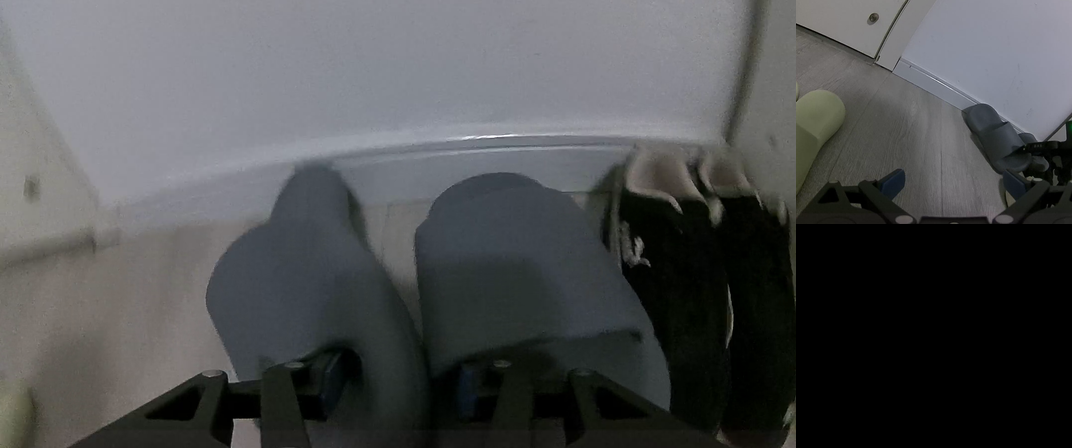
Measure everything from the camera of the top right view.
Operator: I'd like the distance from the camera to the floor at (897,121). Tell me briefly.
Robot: 38.6 centimeters from the camera.
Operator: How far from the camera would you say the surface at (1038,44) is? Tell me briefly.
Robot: It's roughly 47.6 centimeters from the lens.
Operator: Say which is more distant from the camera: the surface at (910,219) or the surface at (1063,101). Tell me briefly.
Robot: I'd go with the surface at (1063,101).
